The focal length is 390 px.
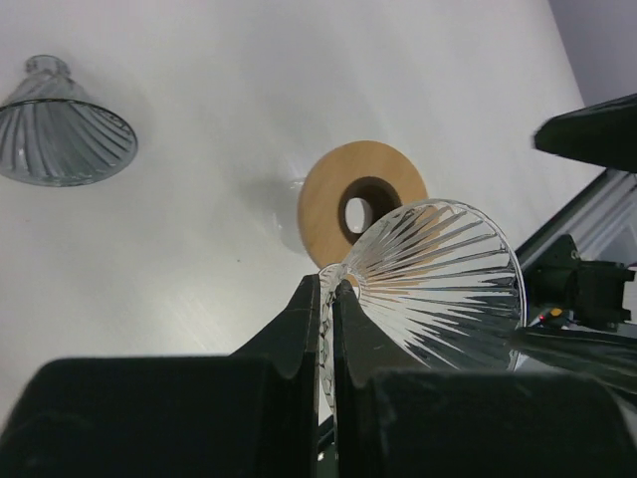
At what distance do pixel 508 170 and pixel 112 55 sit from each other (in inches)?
20.70

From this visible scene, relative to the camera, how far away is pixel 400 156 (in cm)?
33.0

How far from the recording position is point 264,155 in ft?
1.391

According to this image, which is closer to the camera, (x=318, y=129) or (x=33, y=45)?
(x=33, y=45)

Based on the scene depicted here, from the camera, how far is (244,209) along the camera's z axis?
0.417m

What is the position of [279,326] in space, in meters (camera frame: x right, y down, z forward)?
(-0.011, 0.022, 0.097)

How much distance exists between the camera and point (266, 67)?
0.421m

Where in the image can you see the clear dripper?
[438, 284]

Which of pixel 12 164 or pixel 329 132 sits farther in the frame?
pixel 329 132

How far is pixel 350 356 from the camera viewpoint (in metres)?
0.077

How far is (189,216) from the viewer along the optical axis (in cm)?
39.4

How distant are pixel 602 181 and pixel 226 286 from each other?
2.197 ft

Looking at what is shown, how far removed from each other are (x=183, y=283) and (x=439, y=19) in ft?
1.532

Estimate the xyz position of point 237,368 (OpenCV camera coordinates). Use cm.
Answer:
(-0.7, 1.1, 3.3)

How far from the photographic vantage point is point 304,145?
0.443 metres

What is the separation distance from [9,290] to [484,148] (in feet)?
1.898

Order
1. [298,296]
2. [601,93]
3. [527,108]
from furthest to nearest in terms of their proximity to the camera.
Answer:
[601,93] → [527,108] → [298,296]

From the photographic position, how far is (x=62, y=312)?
0.350 meters
